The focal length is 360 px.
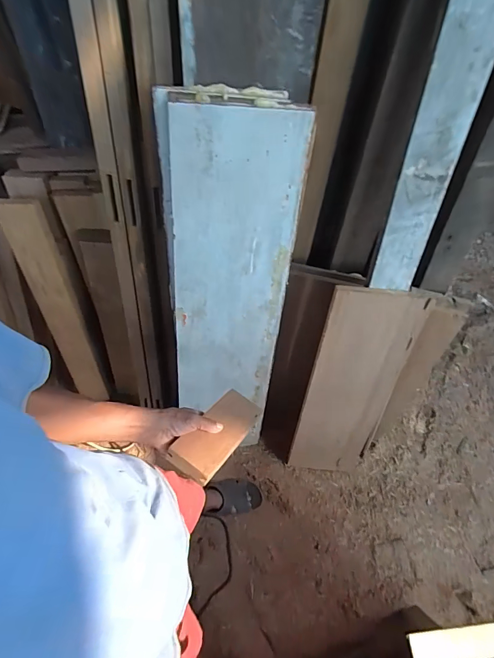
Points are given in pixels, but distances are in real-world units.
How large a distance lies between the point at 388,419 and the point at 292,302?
0.710 metres

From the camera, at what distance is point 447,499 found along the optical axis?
135.0 cm

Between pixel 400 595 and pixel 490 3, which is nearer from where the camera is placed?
pixel 490 3

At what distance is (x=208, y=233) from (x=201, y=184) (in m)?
0.108

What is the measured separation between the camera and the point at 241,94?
0.647 metres

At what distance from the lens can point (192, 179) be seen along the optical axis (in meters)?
0.726

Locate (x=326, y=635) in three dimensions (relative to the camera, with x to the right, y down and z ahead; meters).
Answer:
(0.245, 0.948, 1.074)

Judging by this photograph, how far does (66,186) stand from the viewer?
39.13 inches

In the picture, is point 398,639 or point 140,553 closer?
point 140,553

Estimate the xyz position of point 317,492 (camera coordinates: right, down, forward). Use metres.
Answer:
(0.266, 0.616, 1.322)

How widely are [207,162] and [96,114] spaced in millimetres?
223

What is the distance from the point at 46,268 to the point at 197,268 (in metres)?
0.485

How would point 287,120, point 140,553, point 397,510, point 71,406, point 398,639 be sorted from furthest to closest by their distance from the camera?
point 397,510
point 398,639
point 287,120
point 71,406
point 140,553

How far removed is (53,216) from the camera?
99.8 cm

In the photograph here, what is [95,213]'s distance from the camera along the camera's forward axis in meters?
0.965

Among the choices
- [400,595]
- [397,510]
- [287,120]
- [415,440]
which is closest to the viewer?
[287,120]

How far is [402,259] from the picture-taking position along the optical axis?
835 mm

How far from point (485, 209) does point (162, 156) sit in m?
0.716

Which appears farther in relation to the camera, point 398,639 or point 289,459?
point 289,459

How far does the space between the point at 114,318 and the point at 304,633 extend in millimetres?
1147

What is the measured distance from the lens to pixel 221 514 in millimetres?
1274

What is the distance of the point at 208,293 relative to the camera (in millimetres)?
895

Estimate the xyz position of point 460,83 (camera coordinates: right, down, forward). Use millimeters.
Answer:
(371, -427, 618)
